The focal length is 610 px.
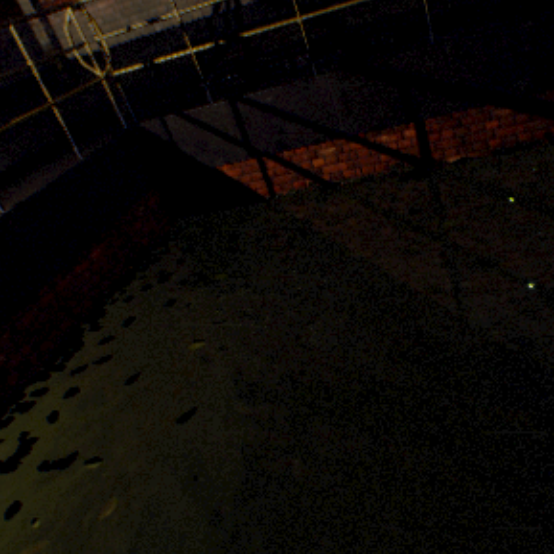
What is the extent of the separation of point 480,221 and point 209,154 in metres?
3.21

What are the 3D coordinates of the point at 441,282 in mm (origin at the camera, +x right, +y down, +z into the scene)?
(2077, 93, 7391)

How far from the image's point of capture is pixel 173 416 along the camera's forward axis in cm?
721

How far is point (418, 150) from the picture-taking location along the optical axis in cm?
665

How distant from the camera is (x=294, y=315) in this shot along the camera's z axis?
8.31 metres

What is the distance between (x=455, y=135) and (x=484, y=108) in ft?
1.31

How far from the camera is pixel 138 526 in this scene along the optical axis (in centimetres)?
637

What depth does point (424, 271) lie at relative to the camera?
7383mm

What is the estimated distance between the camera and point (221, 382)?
8.27 meters

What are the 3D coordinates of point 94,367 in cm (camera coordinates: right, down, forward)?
(-172, 91, 622)

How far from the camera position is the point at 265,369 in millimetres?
8982

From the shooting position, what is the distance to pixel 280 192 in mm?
7419

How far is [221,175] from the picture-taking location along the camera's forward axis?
7535 mm

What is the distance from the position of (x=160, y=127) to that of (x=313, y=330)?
10.5 ft

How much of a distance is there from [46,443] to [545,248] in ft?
18.1

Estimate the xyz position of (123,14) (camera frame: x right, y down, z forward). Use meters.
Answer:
(-2.06, -3.65, 9.26)
